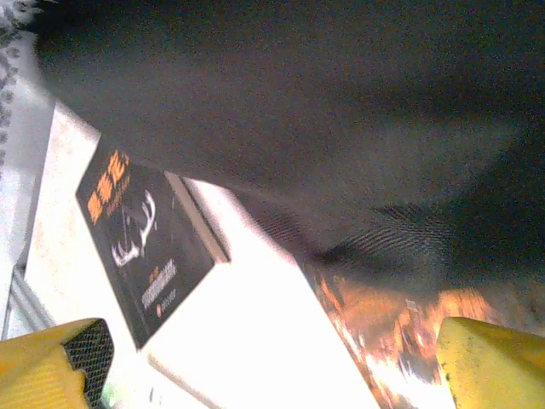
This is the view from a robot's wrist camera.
How much should the hand move in the plane at right angles to the fingers to point right at the orange-and-blue book at pixel (400,341)?
Options: left 6.8 centimeters and up 7.0 centimeters | right 6.8 centimeters and down 7.0 centimeters | left 6.8 centimeters and down 7.0 centimeters | right 6.8 centimeters and up 7.0 centimeters
Answer:
right 6.8 centimeters and down 7.0 centimeters
How much more must the gripper move forward for its fingers to be level with the orange-and-blue book at pixel (400,341)?
Options: 18.4 centimeters | 10.6 centimeters | 3.5 centimeters | 6.1 centimeters
Answer:
6.1 centimeters
